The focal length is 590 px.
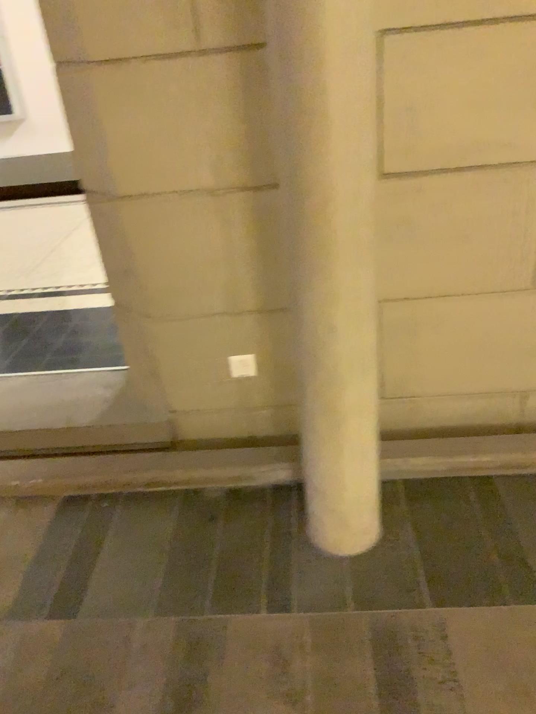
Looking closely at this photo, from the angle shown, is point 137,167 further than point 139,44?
Yes

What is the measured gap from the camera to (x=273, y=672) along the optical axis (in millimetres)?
1435

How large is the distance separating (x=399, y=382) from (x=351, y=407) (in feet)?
2.28

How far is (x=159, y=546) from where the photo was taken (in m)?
1.81

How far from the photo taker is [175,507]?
1.97 meters

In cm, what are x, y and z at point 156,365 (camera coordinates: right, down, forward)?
(-40, 6, 215)

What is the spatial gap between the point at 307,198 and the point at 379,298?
2.11ft

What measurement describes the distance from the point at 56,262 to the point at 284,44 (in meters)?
3.43

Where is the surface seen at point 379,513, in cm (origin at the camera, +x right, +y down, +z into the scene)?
(34, 50, 181)

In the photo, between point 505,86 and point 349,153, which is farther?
point 505,86

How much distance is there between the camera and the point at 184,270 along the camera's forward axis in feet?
6.41

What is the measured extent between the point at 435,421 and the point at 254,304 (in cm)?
80

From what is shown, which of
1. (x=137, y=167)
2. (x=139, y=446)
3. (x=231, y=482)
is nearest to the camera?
(x=137, y=167)

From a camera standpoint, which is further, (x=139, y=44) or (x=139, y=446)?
(x=139, y=446)

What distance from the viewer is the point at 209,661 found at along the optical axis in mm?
1474

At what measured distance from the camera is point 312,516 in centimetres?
175

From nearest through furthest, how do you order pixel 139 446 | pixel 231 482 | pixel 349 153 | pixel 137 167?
pixel 349 153, pixel 137 167, pixel 231 482, pixel 139 446

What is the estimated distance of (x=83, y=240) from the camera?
4.59 meters

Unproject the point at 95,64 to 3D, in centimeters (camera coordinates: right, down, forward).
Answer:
(-49, -81, 168)

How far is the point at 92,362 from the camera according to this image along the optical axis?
9.78 feet

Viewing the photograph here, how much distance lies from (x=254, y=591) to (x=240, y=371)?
77 cm

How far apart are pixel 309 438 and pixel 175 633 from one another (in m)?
0.62

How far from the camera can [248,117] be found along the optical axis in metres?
1.71
